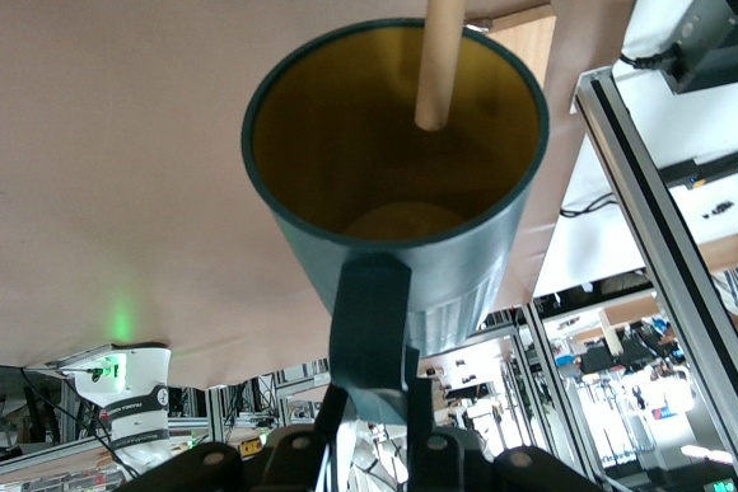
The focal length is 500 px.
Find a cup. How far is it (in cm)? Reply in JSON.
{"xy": [420, 263], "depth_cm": 11.6}
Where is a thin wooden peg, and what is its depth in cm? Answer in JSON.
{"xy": [439, 41], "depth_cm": 12.7}
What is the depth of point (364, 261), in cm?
11.5
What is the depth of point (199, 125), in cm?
49.7
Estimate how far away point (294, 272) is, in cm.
93.5
